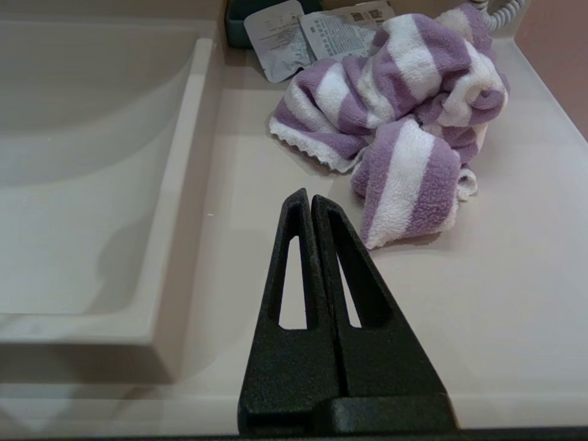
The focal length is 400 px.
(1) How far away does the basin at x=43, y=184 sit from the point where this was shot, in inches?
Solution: 15
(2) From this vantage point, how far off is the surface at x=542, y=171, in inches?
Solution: 14
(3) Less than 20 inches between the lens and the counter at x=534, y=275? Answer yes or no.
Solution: yes
